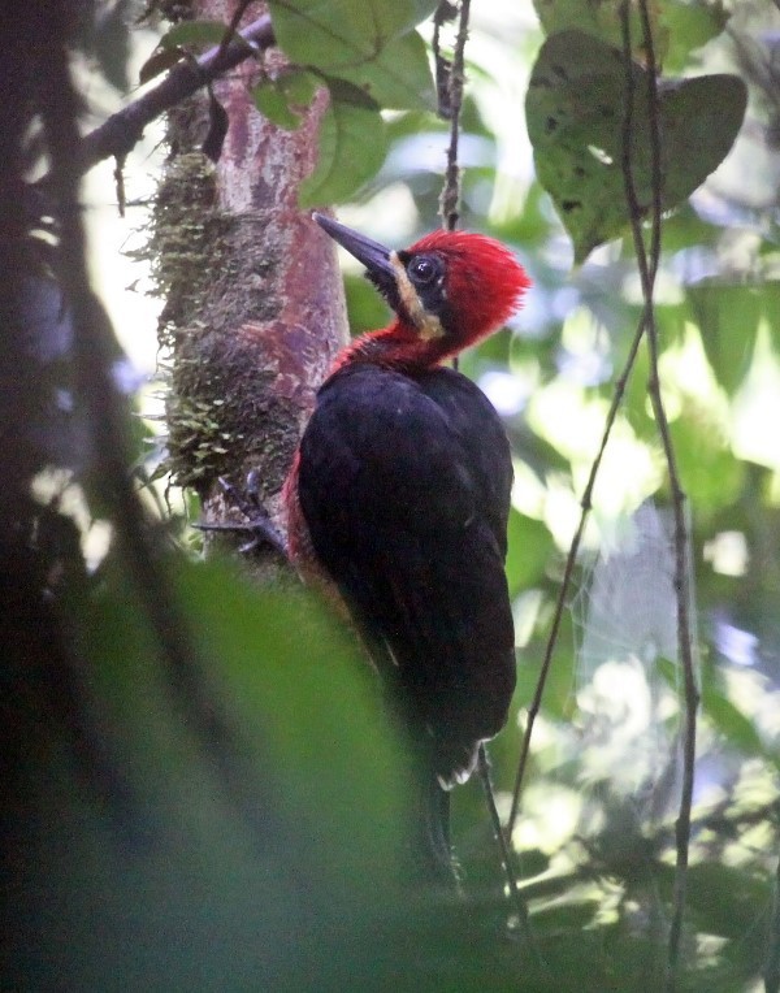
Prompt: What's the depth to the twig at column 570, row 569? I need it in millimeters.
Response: 778 millimeters

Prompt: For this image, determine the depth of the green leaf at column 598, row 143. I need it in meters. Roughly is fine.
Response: 0.78 meters

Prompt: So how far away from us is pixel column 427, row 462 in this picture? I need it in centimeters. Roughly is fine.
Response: 87 centimeters

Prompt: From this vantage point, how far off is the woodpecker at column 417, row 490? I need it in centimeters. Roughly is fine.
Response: 87 centimeters

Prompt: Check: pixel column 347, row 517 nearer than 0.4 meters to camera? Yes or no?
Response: No

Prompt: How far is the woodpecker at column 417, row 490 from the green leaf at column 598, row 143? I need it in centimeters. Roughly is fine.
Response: 19 centimeters

